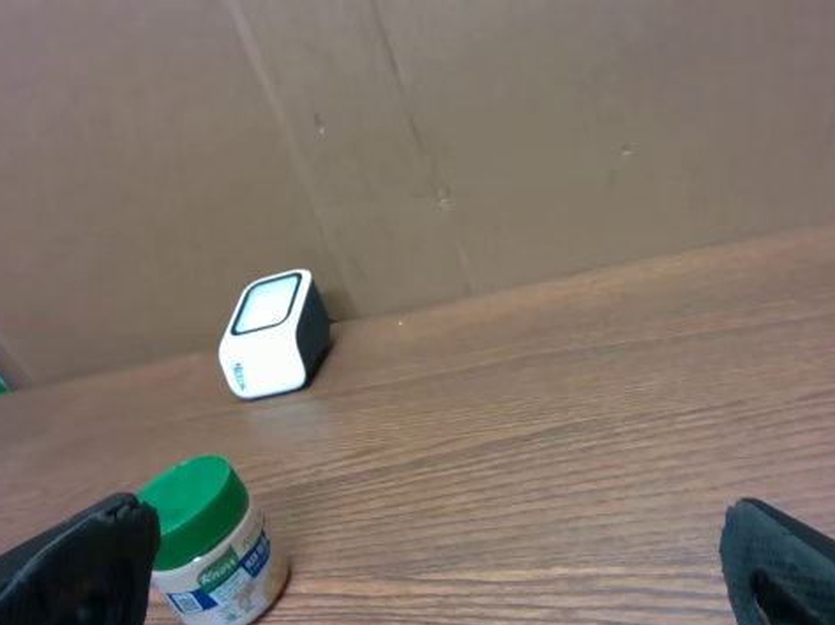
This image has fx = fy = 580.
Give the lateral move that would center the gripper on the jar at 218,579. Use centimeters. A rough figure will do. Don't use digits.
Left thirteen centimetres.
Give the lateral move that would center the gripper on the printed barcode at 186,602. Use centimeters. A rough figure will do. Don't use digits.
Left fifteen centimetres.
Along the line the hand is pointing, how far ahead of the fingertips does the printed barcode at 186,602 lie, in centimeters? A rough figure will do. Don't use digits.
Fourteen centimetres.
if the hand moves 30 centimetres straight ahead, does it still fall short of the jar at 218,579
Yes or no?
No.
